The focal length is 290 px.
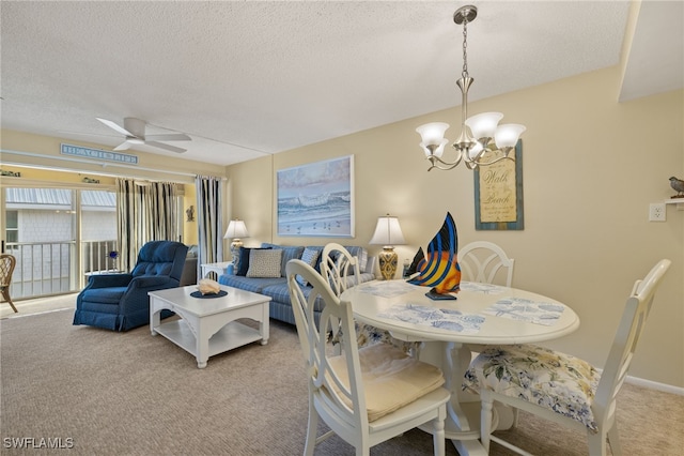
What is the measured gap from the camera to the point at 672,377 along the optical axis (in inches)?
78.6

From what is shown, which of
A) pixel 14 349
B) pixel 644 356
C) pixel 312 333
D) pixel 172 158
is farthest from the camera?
pixel 172 158

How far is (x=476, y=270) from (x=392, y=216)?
106 cm

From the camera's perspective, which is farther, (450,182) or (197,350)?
(450,182)

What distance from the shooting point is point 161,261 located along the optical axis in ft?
12.4

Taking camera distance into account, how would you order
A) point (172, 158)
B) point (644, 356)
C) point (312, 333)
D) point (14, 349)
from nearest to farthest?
point (312, 333), point (644, 356), point (14, 349), point (172, 158)

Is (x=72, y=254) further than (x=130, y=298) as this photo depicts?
Yes

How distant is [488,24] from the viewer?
173cm

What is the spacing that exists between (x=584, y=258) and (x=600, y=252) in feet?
0.36

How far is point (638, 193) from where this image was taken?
2.07 m

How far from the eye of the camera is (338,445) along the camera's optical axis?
1.52 m

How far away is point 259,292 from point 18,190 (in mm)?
4467

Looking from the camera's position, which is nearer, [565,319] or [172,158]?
[565,319]

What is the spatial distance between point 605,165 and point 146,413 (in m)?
3.55

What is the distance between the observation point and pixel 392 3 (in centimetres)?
156

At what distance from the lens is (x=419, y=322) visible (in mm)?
1237

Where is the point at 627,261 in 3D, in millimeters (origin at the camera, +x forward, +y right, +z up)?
(2109, 2072, -244)

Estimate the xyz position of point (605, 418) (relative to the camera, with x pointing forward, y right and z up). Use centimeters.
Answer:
(105, 95, -68)

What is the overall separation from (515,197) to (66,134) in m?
5.08

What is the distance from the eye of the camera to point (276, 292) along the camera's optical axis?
3213mm

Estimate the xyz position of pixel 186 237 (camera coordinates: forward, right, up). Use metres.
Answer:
(6.47, -3.46, -0.20)

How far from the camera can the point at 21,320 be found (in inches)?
138

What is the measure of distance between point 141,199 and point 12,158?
220 centimetres
